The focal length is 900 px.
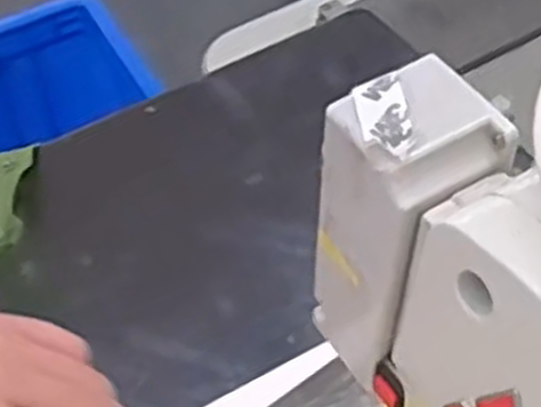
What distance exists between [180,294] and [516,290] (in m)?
0.314

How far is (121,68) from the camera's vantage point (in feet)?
3.476

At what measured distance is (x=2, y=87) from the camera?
1.028 metres

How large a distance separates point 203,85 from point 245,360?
9.03 inches

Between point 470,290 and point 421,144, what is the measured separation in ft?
0.162

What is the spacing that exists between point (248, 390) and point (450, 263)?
0.271 meters

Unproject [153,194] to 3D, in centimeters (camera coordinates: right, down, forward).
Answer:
(-7.6, -0.5, 58.5)

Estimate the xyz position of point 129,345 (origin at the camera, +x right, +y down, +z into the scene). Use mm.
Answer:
(-81, 82, 517)

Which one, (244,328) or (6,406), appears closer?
(6,406)

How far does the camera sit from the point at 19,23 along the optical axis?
99.1 centimetres

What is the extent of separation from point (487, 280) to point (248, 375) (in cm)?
28.0

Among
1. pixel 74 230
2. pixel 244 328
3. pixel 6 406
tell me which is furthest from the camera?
pixel 74 230

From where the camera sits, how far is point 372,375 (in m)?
0.351

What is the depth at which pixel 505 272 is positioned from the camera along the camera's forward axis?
0.242m

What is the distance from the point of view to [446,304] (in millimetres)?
267

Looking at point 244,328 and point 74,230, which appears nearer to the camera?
point 244,328

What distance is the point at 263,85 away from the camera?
2.100ft

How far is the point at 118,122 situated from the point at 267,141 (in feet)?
0.363

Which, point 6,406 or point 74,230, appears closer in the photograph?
point 6,406

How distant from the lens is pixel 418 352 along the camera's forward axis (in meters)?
0.299

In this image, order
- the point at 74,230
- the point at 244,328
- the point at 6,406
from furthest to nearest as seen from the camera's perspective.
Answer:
1. the point at 74,230
2. the point at 244,328
3. the point at 6,406

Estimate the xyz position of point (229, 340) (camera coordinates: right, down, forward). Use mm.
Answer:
(-23, 78, 513)

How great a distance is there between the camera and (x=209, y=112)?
0.633 meters
